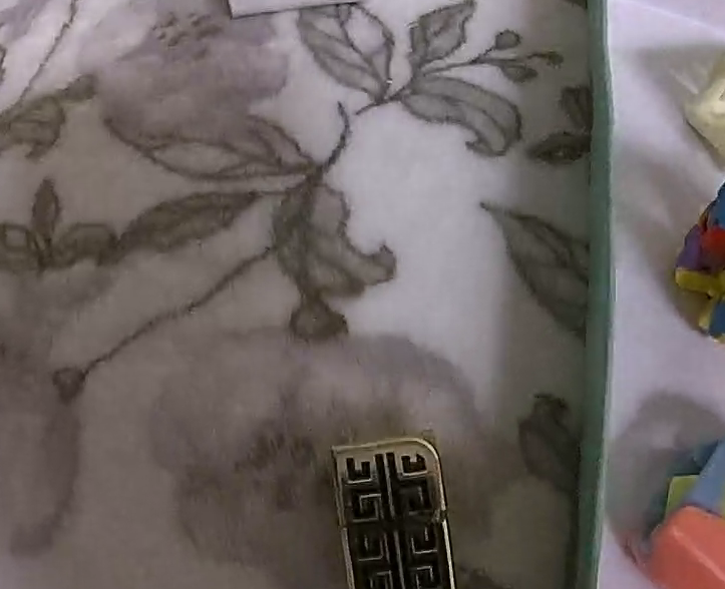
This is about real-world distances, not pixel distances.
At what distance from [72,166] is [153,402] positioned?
7.5 centimetres

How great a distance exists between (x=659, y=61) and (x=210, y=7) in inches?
5.46

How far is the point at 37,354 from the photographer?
5.39 inches

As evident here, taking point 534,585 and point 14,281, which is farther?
point 14,281

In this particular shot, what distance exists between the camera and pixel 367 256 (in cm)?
14.4

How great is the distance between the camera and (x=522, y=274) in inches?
5.61

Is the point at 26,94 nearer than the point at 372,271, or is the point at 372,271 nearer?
the point at 372,271

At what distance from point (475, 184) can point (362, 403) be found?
0.06 m

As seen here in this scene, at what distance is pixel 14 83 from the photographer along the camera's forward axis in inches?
6.84

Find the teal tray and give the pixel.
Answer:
(595, 274)

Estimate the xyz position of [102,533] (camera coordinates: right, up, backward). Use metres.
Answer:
(-0.058, -0.050, -0.120)

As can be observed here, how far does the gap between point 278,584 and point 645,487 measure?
83 millimetres

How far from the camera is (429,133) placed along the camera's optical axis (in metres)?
0.16

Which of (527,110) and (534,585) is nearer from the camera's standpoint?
(534,585)

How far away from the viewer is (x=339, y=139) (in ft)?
0.52

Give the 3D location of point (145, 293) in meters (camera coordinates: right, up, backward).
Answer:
(-0.051, 0.002, -0.142)

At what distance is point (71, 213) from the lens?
152mm

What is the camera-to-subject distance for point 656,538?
100 mm
